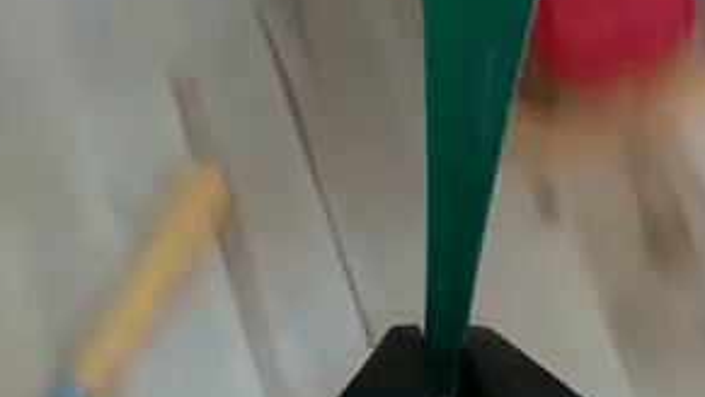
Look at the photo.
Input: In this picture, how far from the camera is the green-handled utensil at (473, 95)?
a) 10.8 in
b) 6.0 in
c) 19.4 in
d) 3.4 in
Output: d)
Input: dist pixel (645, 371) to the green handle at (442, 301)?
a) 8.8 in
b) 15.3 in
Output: a)
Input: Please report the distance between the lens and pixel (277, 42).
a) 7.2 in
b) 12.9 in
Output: b)
